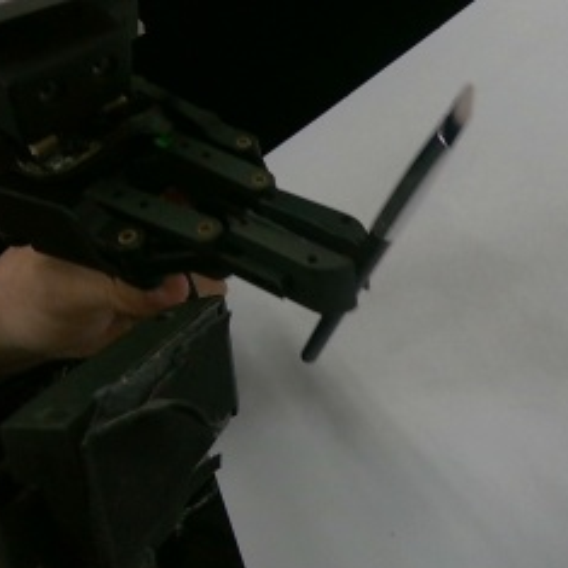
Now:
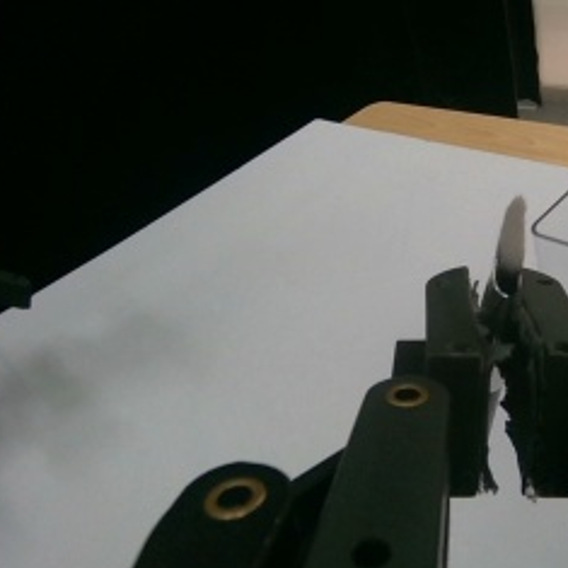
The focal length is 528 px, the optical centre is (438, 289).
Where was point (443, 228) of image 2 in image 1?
out of view
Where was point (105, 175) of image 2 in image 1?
[290, 64]
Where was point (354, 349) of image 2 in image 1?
out of view
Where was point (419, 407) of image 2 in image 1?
on the gripper
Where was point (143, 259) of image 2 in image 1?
[352, 127]
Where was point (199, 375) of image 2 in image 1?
[436, 238]
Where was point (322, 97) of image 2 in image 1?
out of view
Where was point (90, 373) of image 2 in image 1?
hidden
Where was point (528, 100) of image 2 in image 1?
out of view
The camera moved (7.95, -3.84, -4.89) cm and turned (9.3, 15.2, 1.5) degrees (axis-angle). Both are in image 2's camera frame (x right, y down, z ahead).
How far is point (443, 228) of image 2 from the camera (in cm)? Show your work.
Same point in image 1: out of view, so can't triangulate
Depth ≈ 42.9 cm
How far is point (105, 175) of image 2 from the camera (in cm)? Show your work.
Same point in image 1: (290, 64)
Lens distortion: small
With the camera's turn undone = (290, 64) rotated by (-9.3, -15.2, -1.5) degrees = (131, 146)
Disparity in y = 146 - 175 = -29 px
Pixels from centre = 146 - 289 = -143 px
Depth = (focal length * move down - pixels from centre * move ahead) / disparity = (528 * (-3.84) - (-143) * (-4.89)) / (-29) = (-2027.52 - 699.27) / (-29) = -2726.79 / (-29) = 94.0 cm
